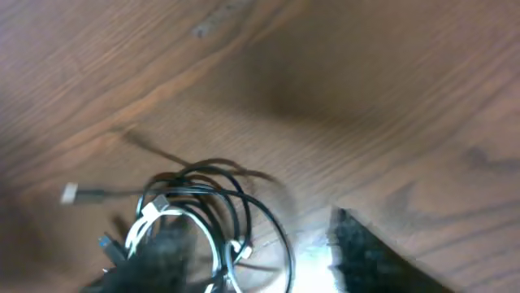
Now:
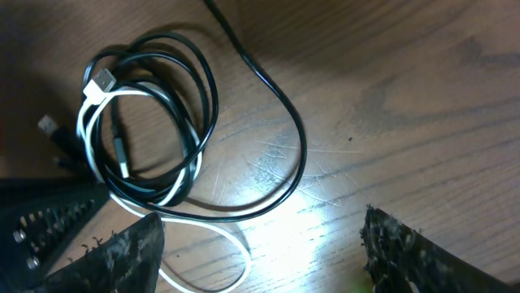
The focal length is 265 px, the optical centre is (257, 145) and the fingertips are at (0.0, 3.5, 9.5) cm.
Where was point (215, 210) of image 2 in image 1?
out of view
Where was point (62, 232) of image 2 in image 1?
out of view
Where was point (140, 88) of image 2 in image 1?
[187, 209]
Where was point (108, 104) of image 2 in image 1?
[158, 220]
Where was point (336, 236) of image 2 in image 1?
out of view
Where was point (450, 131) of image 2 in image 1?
[476, 229]
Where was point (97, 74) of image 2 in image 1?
[154, 198]
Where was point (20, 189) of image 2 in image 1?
out of view
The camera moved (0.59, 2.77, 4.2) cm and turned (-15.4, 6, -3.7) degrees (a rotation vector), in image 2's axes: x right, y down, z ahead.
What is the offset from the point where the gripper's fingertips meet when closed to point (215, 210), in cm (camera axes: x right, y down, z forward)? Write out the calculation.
Same point in image 1: out of view, so can't triangulate
Depth ≈ 22.2 cm
Right of the camera = (x - centre x) · depth / focal length = (215 - 257) · 22.2 / 265 = -3.5 cm
Down from the camera = (y - centre y) · depth / focal length = (210 - 145) · 22.2 / 265 = 5.4 cm
From the fingertips = (right, down, depth) - fingertips = (-3.5, 5.4, 22.2) - (0.0, 3.5, 9.5) = (-3.5, 1.9, 12.7) cm
If I closed now, would that point be between the fingertips? no
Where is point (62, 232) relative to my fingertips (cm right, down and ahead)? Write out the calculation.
Same point in image 1: out of view, so can't triangulate
Depth ≈ 18.2 cm
Right of the camera ≈ -13.6 cm
Down from the camera ≈ 6.1 cm
From the fingertips = (right, down, depth) - fingertips = (-13.6, 6.1, 18.2) - (0.0, 3.5, 9.5) = (-13.6, 2.6, 8.7) cm
If I closed now, would that point be between the fingertips? no
